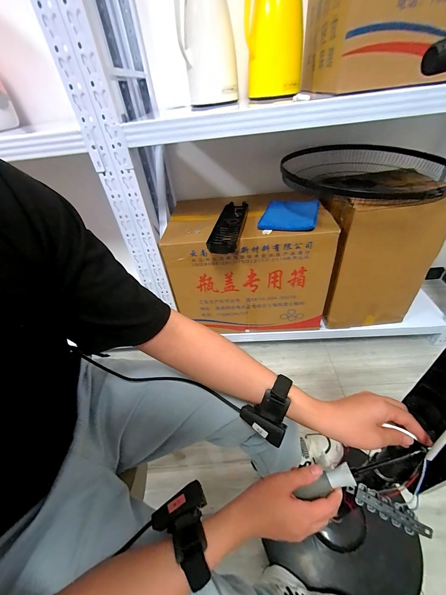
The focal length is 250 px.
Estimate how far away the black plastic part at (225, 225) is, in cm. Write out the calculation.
Edges: (232, 201), (215, 254)
Actual size ≈ 18.9 cm
Size in pixels = √((232 - 215)² + (254 - 201)²) = 56 px
Depth = focal length · actual size / size in pixels = 250 · 18.9 / 56 = 84.4 cm
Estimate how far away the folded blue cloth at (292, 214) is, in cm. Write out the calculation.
Edges: (261, 216), (317, 216)
Actual size ≈ 19.0 cm
Size in pixels = 317 - 261 = 56 px
Depth = focal length · actual size / size in pixels = 250 · 19.0 / 56 = 84.8 cm
